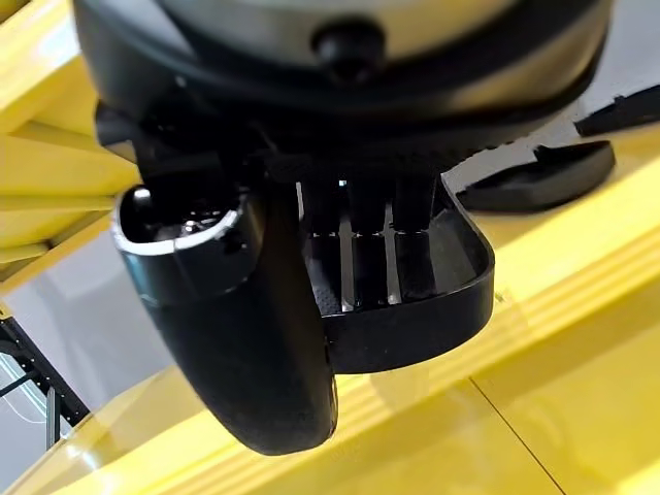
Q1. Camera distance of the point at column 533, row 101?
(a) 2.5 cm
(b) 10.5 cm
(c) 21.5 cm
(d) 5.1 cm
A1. (d) 5.1 cm

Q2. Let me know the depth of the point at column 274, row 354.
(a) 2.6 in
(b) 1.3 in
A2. (a) 2.6 in

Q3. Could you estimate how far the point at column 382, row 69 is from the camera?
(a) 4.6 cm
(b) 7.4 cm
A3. (a) 4.6 cm

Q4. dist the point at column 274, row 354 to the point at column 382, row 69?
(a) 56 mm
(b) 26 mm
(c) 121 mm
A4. (a) 56 mm

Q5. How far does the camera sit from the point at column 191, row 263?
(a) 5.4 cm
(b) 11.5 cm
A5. (a) 5.4 cm

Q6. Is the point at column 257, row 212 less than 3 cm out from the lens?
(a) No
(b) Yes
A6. (a) No

